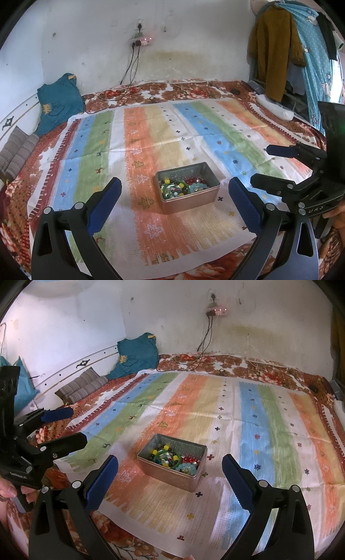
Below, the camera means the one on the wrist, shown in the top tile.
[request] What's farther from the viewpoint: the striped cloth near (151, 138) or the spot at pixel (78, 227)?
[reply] The striped cloth near (151, 138)
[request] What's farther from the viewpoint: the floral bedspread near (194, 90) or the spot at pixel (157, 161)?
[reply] The floral bedspread near (194, 90)
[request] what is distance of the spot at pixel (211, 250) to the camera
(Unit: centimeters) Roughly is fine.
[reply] 20 cm
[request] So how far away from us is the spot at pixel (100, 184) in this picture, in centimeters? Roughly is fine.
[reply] 34 cm
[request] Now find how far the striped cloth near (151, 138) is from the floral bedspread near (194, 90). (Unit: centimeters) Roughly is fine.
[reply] 68 cm
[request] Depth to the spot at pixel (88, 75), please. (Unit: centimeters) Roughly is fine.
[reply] 84 cm
